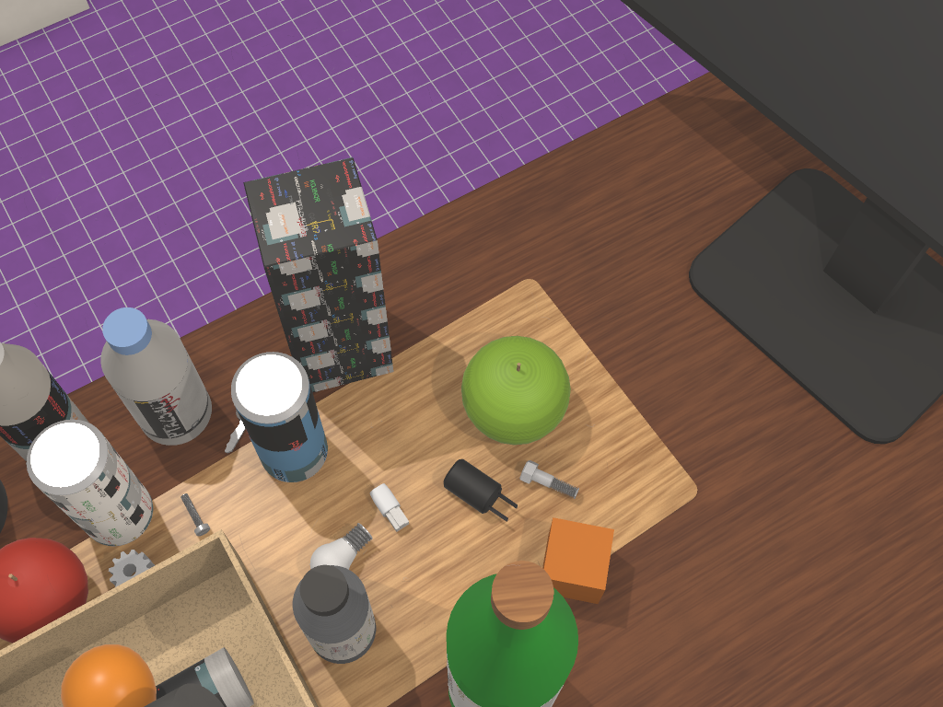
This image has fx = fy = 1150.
What is the true 3D distance from the box at <323, 271> to the spot at pixel <281, 26>? Round it. -> about 63 in
The bottle at <154, 377> — depth? Round it. -> about 32 in
In this image, which is closer: the can at <280, 415> or the spot at pixel <806, 268>? -> the can at <280, 415>
The box at <323, 271> — depth? Round it. -> about 30 in
